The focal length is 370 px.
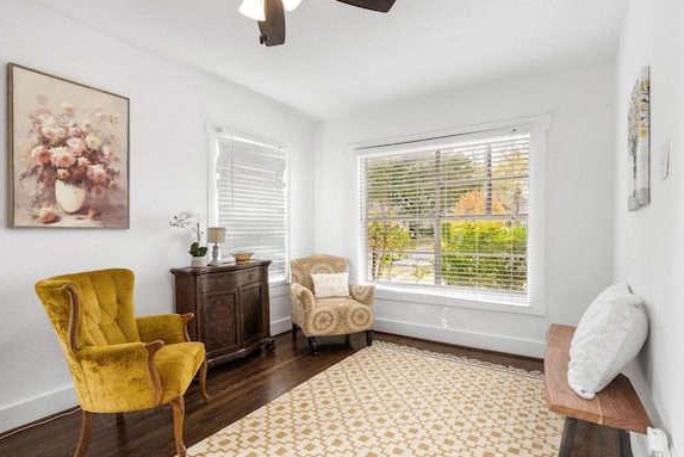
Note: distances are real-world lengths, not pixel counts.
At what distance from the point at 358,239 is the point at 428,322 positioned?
1.35 m

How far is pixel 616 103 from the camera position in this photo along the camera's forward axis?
10.4 feet

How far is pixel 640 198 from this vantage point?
1.79 metres

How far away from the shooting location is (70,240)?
2744 millimetres

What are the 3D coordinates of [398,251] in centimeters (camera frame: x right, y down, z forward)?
(70, 28, 458)

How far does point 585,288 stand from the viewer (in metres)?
3.40

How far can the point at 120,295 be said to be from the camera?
255 centimetres

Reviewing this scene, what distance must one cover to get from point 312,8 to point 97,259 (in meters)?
2.44

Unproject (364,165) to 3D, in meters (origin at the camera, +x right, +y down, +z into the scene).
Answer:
(0.29, -0.82, 4.83)

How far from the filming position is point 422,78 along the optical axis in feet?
12.3

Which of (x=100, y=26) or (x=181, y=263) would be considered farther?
(x=181, y=263)

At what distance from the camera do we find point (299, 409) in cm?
262

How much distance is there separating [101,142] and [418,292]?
11.2ft

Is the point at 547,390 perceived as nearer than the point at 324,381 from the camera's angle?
Yes

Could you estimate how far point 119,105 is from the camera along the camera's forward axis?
3.01m

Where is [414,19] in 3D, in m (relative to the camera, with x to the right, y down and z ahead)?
(0.52, -1.50, 2.69)

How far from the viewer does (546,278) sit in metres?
3.59

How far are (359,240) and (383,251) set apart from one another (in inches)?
13.4

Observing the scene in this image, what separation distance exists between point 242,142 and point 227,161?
32 cm

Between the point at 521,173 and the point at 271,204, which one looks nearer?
the point at 521,173

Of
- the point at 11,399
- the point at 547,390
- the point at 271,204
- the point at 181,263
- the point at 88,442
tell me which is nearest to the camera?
the point at 547,390

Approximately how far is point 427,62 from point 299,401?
3.07m

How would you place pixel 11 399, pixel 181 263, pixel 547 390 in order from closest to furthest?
pixel 547 390
pixel 11 399
pixel 181 263
